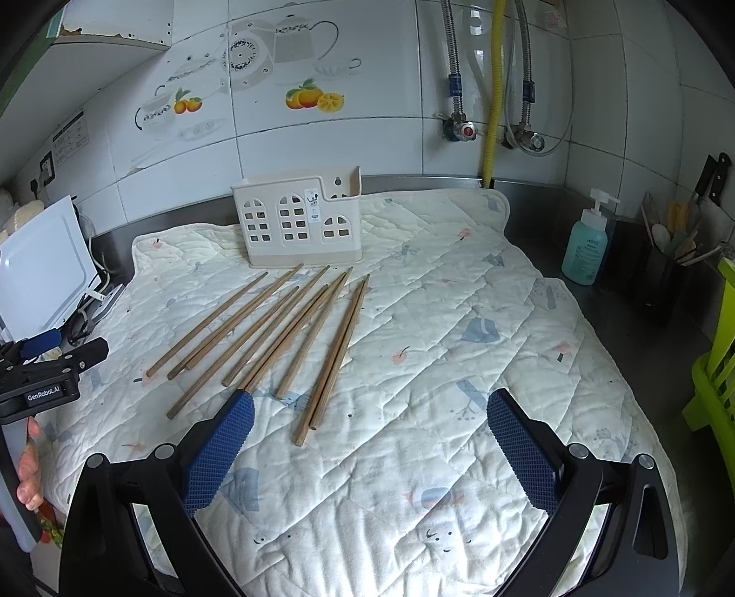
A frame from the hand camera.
Question: Which is at less depth: the quilted cream mat at (462,367) or the cream plastic utensil holder at (297,223)? Answer in a sentence.
Answer: The closer one is the quilted cream mat.

Question: Compute the norm of the vector from the surface at (313,75) to the cream plastic utensil holder at (297,223). Use metres. Tell me briefly.
Answer: Straight line: 0.270 m.

Question: Which one is deeper in the image, the blue soap bottle at (585,246) or the surface at (232,416)? Answer in a sentence.
Answer: That's the blue soap bottle at (585,246).

Question: Which object has the greater depth, the surface at (411,406) or the surface at (488,434)? Answer in a sentence.
Answer: The surface at (411,406) is more distant.

Question: In this picture, how far from the camera is the surface at (542,349)? Use metres. Answer in a sentence.
Answer: The camera is 0.264 m from the surface at (542,349).

Question: Guess how far the surface at (313,75) is from the lens. Use metres. Answer in a sentence.
Answer: I'd say 0.369 m.

Question: I'd like the distance from the camera to the surface at (514,220). Use metres. Answer in a sentence.
Answer: The surface at (514,220) sits about 0.503 m away.

Question: The surface at (477,186) is how far from the camera? Use metres. Tell me briefly.
Answer: About 0.470 m from the camera.

